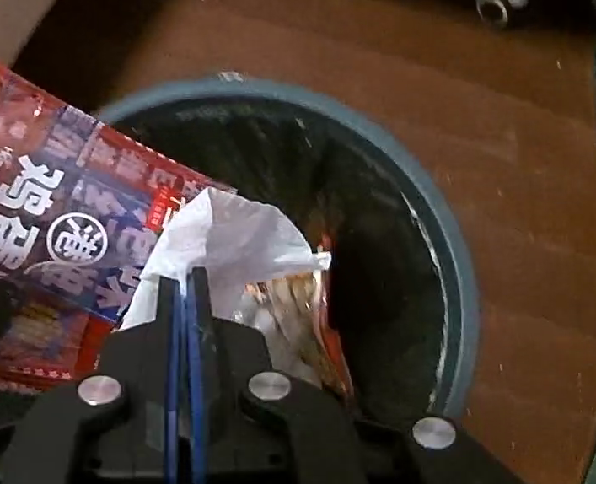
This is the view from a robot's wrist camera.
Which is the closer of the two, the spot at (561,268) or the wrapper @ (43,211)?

wrapper @ (43,211)

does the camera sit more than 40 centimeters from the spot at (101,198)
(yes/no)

no

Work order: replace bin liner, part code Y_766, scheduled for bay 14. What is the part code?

The part code is Y_766.

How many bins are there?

One bin.

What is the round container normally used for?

It is normally used for holding trash.

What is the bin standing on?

A brown floor.

